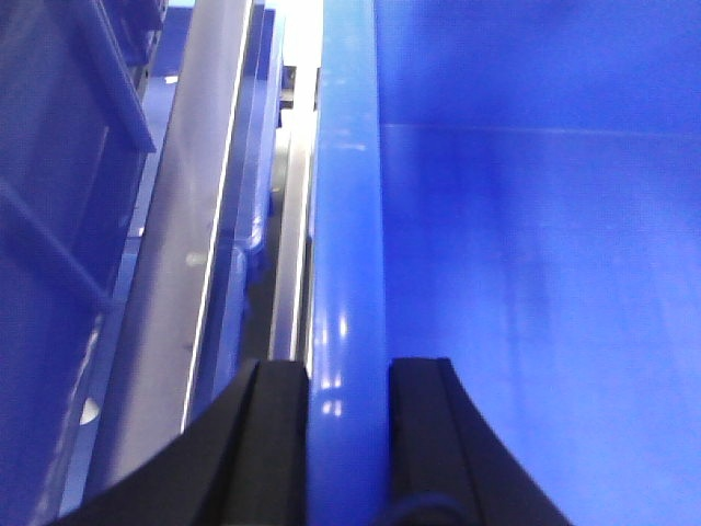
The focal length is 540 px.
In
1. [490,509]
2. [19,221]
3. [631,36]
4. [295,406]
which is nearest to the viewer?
[490,509]

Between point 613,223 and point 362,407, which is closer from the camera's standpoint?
point 362,407

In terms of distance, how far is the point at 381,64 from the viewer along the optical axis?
0.919 feet

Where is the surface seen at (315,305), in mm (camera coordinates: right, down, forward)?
(-5, 13, 107)

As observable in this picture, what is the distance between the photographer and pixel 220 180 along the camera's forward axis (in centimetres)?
28.1

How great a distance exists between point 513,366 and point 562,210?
96 mm

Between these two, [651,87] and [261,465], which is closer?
[261,465]

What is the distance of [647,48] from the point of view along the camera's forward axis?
0.897ft

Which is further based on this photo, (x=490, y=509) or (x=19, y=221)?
(x=19, y=221)

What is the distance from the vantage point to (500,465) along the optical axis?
7.6 centimetres

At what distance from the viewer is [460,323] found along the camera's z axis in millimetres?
279

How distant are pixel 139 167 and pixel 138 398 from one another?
6.07 inches

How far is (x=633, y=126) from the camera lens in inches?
12.97

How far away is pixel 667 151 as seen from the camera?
1.084 feet

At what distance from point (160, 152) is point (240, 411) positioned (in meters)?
0.23

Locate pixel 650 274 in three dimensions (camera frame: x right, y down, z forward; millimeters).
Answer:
(170, 19, 299)

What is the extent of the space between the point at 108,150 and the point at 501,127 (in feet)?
0.74

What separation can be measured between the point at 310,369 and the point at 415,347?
190 millimetres

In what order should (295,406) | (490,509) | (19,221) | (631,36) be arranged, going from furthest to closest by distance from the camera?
(631,36), (19,221), (295,406), (490,509)

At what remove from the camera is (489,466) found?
76 millimetres

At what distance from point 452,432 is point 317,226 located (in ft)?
0.17

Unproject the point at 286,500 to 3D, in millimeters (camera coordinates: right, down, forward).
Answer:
(-7, 35, 72)

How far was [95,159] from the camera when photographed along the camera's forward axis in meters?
0.27
